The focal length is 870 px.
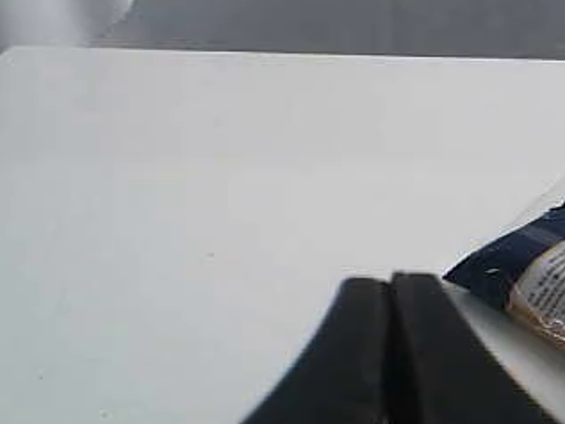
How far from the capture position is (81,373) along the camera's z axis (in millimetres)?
404

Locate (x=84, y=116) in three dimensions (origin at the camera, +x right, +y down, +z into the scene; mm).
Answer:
(-133, -66, 613)

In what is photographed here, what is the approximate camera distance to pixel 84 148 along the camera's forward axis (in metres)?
0.575

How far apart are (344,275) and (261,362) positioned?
6.8cm

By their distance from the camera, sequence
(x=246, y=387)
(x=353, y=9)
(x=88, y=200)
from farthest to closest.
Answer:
(x=353, y=9), (x=88, y=200), (x=246, y=387)

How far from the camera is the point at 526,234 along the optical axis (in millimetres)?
404

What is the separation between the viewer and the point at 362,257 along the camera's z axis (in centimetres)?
45.3

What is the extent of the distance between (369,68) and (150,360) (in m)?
0.312

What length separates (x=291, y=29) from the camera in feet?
3.254

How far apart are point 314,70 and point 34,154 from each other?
7.96 inches

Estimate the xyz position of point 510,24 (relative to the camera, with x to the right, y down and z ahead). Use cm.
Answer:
(25.8, -21.3, 96.3)

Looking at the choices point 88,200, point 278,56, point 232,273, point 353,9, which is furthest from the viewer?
point 353,9

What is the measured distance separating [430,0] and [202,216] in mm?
555

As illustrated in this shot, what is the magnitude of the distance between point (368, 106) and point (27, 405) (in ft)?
0.980

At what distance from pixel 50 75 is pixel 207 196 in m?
0.227

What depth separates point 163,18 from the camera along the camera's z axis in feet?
3.253

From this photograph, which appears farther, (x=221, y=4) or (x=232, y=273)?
(x=221, y=4)

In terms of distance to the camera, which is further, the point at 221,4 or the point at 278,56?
the point at 221,4

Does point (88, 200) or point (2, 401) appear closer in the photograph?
point (2, 401)

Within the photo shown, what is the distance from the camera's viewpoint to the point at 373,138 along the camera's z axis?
55.5 centimetres

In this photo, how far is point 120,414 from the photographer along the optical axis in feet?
1.253

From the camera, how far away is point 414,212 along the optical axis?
1.581 feet

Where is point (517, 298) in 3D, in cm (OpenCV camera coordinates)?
(10.3, 3.8, 37.9)
